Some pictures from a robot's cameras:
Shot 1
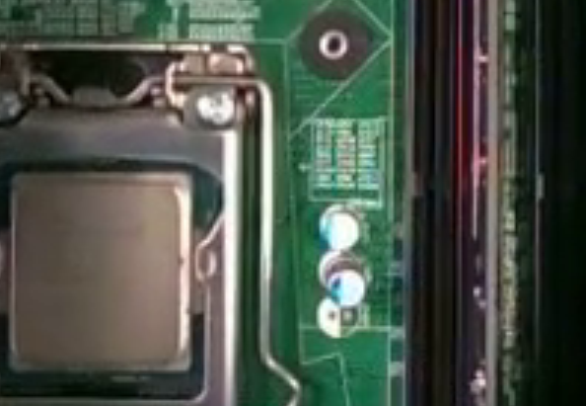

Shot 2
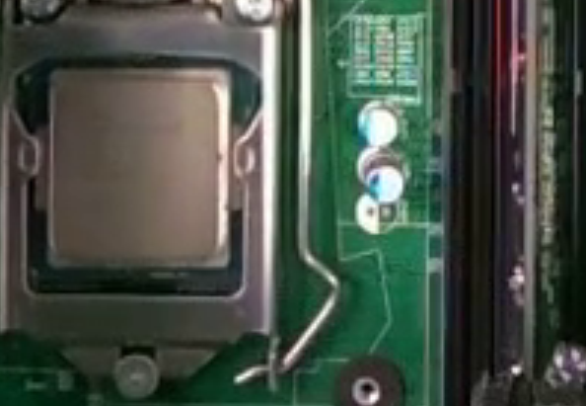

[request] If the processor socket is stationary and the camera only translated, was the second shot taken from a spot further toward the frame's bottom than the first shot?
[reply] Yes.
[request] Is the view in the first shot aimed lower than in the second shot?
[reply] No.
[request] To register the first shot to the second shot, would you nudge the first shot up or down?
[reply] Up.
